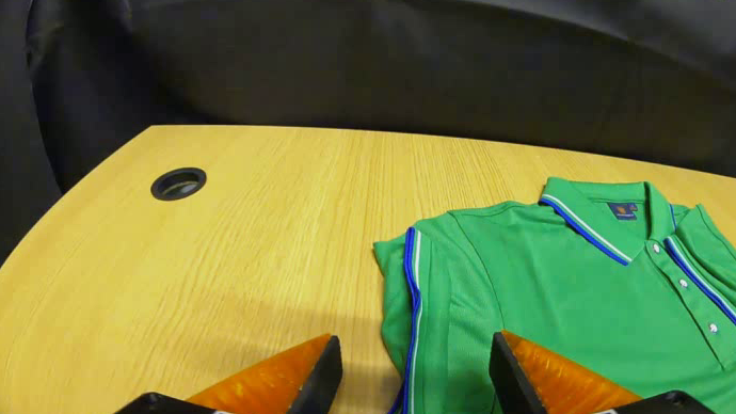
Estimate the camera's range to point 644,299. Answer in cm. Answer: Somewhere near 16.9 cm.
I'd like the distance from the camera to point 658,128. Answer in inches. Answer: Roughly 13.0 in.
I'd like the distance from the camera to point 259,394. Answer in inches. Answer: Looks like 3.7 in.
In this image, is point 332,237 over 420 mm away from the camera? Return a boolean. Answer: False
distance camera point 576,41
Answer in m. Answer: It's roughly 0.280 m from the lens.
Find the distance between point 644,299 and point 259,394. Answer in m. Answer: Close to 0.237 m.
